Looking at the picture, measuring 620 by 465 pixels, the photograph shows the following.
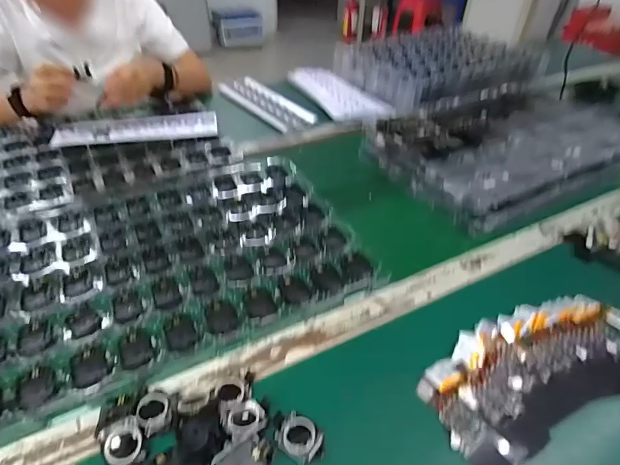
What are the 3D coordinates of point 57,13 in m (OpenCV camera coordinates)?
(-0.513, -0.444, 0.813)

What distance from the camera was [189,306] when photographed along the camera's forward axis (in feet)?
1.542

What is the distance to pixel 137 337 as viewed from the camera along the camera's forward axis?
0.437 metres

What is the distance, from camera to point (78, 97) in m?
0.821

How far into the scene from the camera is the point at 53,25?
817 mm

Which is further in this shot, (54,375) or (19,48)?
(19,48)

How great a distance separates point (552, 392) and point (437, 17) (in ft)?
4.051

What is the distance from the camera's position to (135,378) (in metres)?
0.401

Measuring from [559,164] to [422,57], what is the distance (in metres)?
0.499

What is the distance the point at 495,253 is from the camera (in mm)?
571

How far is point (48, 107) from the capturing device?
741mm

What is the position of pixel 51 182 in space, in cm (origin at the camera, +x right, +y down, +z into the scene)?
(-41.3, -8.0, 64.2)

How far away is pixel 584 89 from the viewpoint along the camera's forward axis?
118.9cm

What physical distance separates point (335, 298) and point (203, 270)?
0.173m

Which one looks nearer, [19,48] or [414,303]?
[414,303]

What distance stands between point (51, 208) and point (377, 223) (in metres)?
0.540

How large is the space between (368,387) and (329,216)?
24.5 centimetres

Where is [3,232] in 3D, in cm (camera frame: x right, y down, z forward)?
(-42.4, 0.0, 55.3)

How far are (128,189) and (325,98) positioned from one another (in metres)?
0.516

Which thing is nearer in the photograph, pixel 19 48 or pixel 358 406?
pixel 358 406

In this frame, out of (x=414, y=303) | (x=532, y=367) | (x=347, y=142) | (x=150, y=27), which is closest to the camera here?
(x=532, y=367)

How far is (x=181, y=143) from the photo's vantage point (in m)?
0.753

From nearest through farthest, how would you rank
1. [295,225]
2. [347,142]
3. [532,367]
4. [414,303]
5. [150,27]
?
1. [532,367]
2. [414,303]
3. [295,225]
4. [347,142]
5. [150,27]
